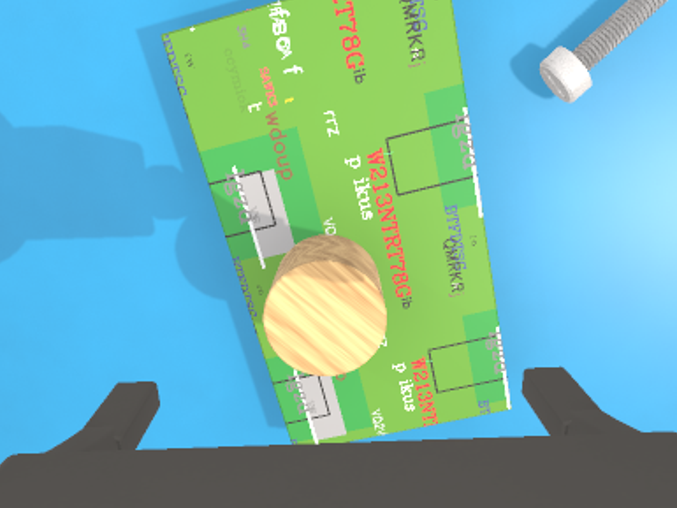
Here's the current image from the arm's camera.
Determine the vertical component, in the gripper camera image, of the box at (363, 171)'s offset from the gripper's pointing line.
up by 3.9 cm
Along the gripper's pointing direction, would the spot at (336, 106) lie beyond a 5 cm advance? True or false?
true
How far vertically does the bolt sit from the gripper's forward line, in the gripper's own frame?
up by 7.5 cm
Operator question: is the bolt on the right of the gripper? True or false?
true
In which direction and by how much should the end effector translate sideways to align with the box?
right by 1.0 cm
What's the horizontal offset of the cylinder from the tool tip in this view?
left by 0.4 cm
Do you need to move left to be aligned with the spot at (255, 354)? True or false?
true
